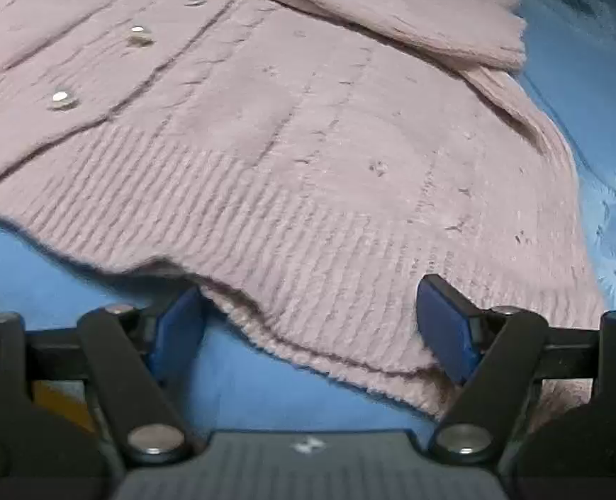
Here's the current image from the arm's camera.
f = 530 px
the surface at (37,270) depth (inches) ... 5.9
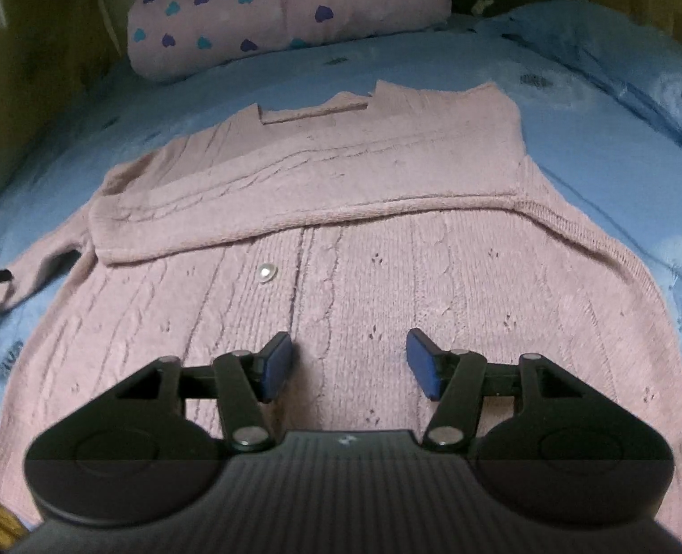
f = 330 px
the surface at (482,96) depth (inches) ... 11.1
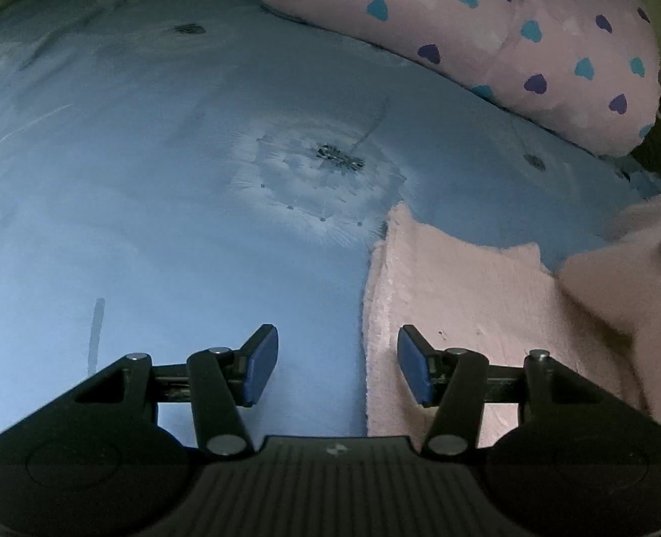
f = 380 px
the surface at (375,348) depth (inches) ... 7.8
